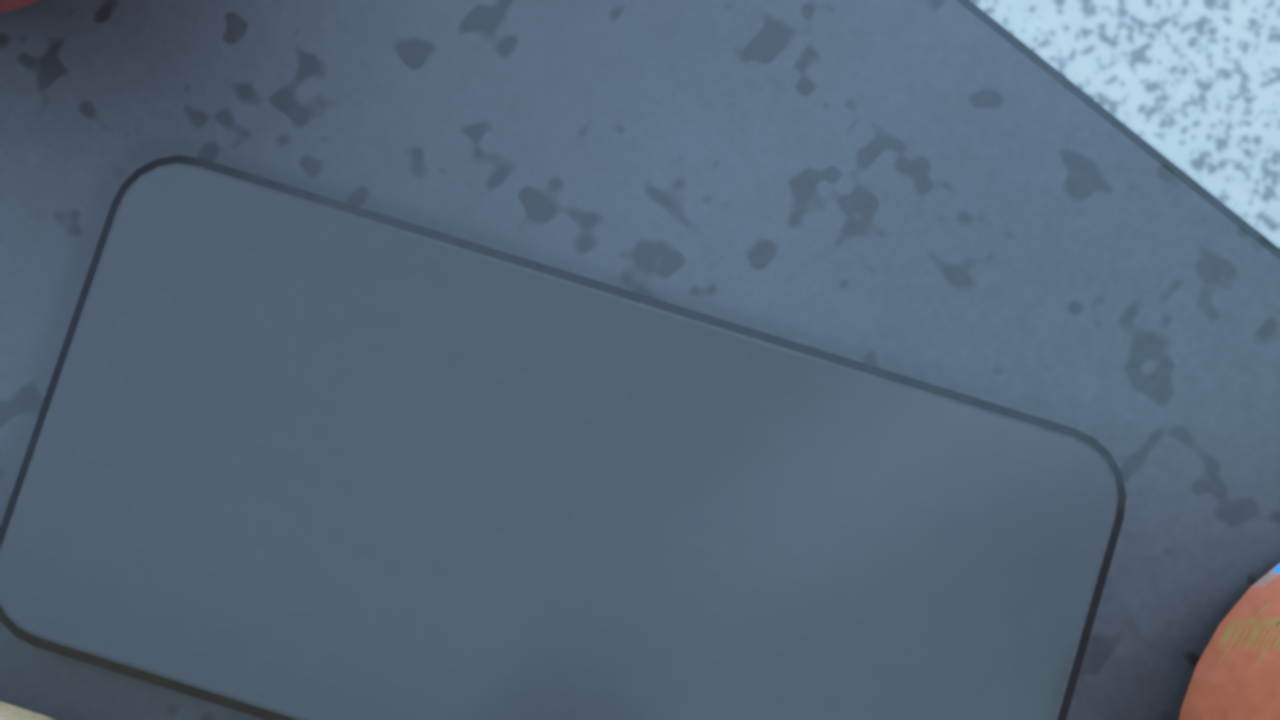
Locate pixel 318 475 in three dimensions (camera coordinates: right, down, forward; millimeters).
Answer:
(-46, 17, 333)

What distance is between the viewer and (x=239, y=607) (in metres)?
0.330

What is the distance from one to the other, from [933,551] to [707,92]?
77 millimetres

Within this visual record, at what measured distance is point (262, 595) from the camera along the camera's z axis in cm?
33.1

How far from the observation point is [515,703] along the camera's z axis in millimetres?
329

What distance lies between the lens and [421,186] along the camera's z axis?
346mm

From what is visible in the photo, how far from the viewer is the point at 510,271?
13.24 inches

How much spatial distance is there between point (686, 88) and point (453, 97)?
0.115 ft

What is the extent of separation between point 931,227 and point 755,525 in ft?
0.174

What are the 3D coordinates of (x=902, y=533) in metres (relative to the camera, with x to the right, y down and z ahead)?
(0.038, 0.025, 0.332)

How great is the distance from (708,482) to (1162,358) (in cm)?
7.1

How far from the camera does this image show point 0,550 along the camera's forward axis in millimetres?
331

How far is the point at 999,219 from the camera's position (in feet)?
1.135

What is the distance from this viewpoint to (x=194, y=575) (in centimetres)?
33.1

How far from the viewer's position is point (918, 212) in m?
0.346

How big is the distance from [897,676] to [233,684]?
9.5 cm

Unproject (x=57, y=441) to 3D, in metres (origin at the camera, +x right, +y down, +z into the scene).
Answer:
(-0.084, 0.012, 0.333)

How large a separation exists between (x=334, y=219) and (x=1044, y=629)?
118mm
